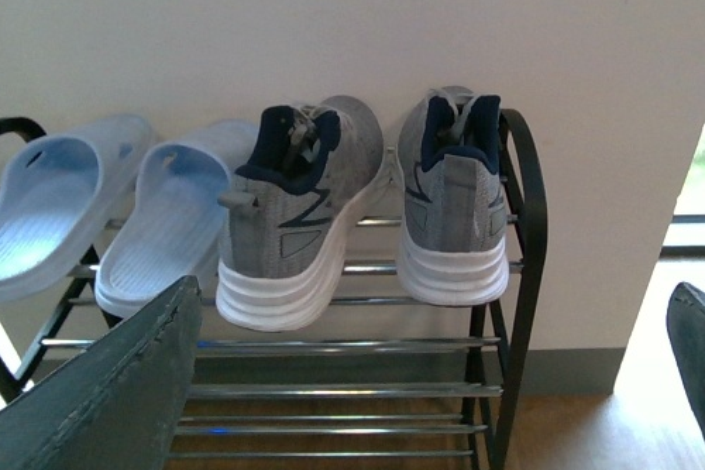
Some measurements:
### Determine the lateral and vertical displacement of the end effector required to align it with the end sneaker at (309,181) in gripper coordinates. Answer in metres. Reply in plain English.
To line the gripper up with the end sneaker at (309,181) in its own frame, it should move 0.060 m to the left and 0.118 m down.

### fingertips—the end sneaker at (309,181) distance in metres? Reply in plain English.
Measured from the fingertips, the end sneaker at (309,181) is 0.269 m away.

